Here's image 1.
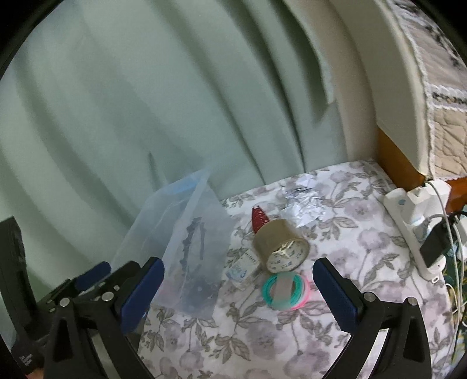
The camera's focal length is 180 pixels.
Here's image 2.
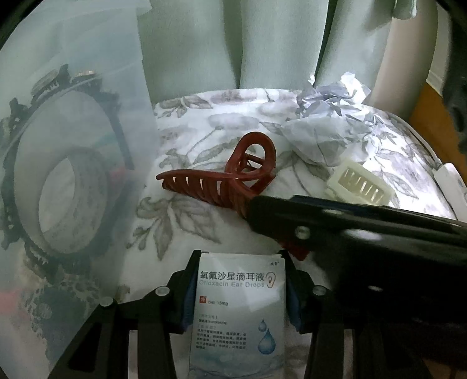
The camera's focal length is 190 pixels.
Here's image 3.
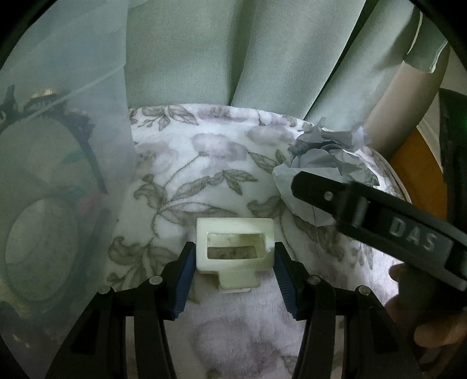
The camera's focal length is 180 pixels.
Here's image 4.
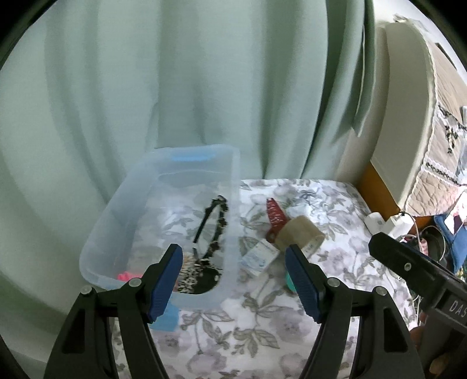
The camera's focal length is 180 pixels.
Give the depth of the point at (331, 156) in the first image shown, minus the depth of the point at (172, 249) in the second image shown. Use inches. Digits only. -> 10.6
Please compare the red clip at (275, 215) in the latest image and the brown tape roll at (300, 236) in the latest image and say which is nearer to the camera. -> brown tape roll
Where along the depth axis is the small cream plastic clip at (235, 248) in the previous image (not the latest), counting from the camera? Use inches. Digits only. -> 5.0
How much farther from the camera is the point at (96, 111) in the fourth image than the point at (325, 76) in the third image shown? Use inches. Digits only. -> 3.9
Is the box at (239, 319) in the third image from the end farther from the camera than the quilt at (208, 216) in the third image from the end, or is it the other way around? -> quilt
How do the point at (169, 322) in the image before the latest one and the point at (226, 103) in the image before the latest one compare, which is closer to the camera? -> point at (169, 322) in the image before the latest one
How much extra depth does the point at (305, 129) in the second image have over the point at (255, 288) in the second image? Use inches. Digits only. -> 2.4
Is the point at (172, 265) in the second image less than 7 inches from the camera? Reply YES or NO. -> YES.
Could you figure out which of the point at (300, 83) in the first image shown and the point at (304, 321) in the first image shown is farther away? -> point at (300, 83) in the first image shown
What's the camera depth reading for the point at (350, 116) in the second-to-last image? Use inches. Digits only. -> 8.6
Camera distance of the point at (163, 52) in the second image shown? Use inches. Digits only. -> 7.7
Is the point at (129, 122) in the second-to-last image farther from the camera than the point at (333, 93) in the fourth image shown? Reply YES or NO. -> NO.
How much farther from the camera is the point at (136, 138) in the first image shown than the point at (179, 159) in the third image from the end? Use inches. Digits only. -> 8.4
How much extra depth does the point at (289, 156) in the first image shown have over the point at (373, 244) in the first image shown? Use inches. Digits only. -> 6.5
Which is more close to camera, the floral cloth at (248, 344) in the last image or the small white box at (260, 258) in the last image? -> floral cloth
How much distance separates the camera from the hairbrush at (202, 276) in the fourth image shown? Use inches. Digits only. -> 10.8
